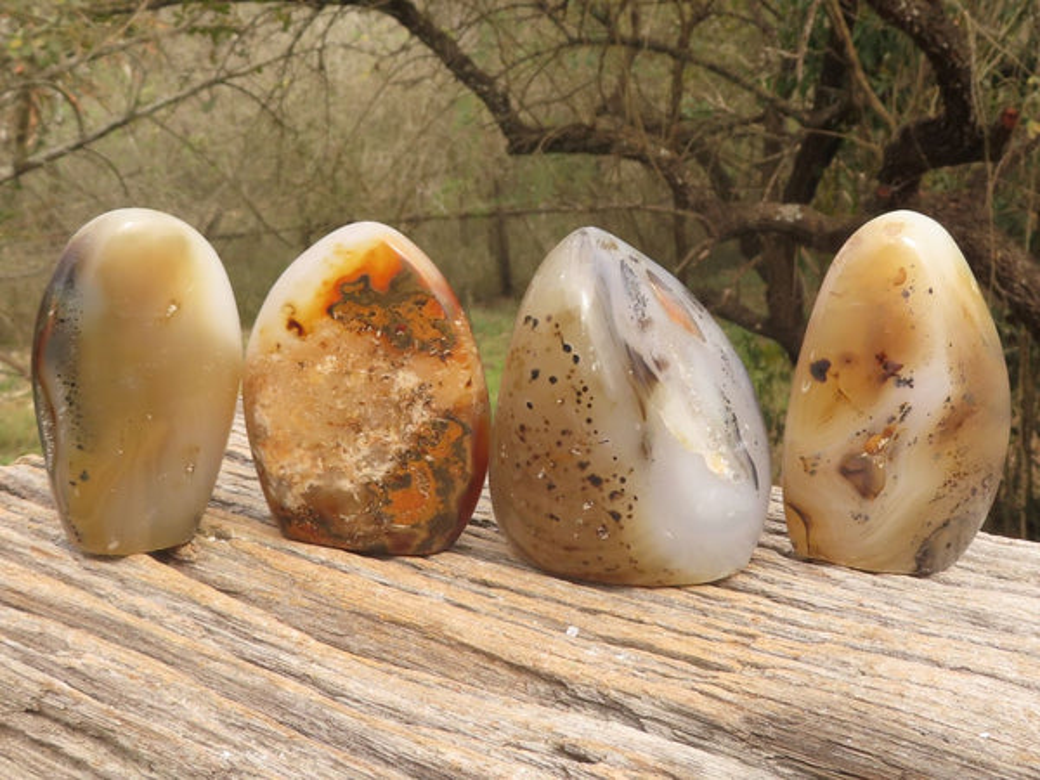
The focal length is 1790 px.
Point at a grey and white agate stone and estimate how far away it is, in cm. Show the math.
Location: (626, 425)
Edges: (578, 231), (664, 585)
Size in pixels = √((664 − 578)² + (585 − 231)²) = 364 px
Actual size ≈ 7.5 cm
Depth = focal length × actual size ÷ size in pixels = 1790 × 7.5 ÷ 364 = 36.9 cm
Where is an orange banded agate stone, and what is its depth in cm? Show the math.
Location: (368, 399)
Edges: (347, 226), (385, 552)
Size in pixels = √((385 − 347)² + (552 − 226)²) = 328 px
Actual size ≈ 7.0 cm
Depth = focal length × actual size ÷ size in pixels = 1790 × 7.0 ÷ 328 = 38.2 cm
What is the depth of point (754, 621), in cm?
36.4
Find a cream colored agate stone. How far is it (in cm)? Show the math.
Location: (895, 406)
Edges: (881, 569), (912, 212)
Size in pixels = √((912 − 881)² + (569 − 212)²) = 358 px
Actual size ≈ 7.5 cm
Depth = focal length × actual size ÷ size in pixels = 1790 × 7.5 ÷ 358 = 37.5 cm
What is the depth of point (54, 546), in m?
0.40
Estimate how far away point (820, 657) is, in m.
0.35
